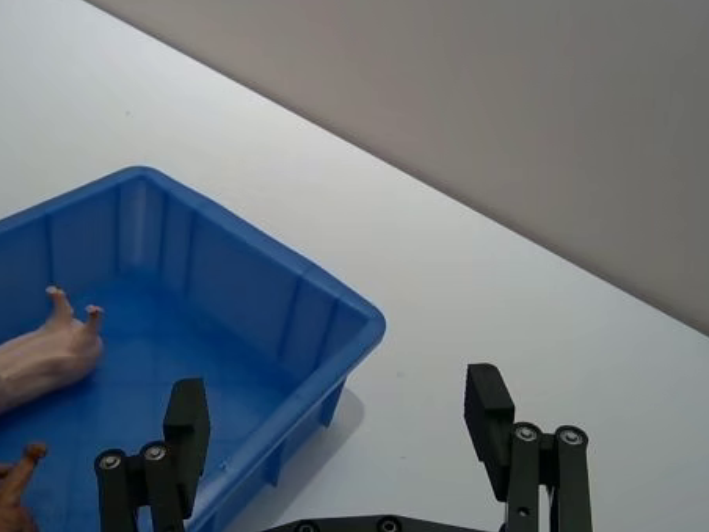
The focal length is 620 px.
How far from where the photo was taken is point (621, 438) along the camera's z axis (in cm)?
39.0

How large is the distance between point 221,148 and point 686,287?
39.6cm

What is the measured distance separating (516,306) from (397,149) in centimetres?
19.9

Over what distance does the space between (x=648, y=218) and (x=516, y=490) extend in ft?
1.34

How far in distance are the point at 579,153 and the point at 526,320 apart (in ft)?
0.48

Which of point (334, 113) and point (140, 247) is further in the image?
point (334, 113)

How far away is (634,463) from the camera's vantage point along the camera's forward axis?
1.239 feet

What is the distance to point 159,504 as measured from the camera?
0.442 ft

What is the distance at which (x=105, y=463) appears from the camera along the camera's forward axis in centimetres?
14.3

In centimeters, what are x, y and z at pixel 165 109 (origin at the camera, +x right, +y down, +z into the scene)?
(-17.7, -14.7, 56.1)

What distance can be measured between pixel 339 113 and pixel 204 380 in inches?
13.48

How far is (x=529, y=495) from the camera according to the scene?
0.14 meters

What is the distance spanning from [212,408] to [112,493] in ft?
0.63

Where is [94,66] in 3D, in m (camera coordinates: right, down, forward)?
(-0.259, -0.199, 0.590)

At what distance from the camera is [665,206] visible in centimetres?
48.0

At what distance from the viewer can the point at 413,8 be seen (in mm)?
514

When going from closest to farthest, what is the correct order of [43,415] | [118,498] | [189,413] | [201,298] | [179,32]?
[118,498]
[189,413]
[43,415]
[201,298]
[179,32]

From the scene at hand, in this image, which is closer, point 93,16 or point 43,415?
point 43,415

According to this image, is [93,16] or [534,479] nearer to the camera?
[534,479]

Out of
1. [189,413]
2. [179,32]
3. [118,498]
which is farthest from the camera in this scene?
[179,32]

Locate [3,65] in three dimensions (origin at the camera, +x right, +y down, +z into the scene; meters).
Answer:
(-0.331, -0.190, 0.552)

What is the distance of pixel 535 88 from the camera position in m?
0.49

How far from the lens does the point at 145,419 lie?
310mm
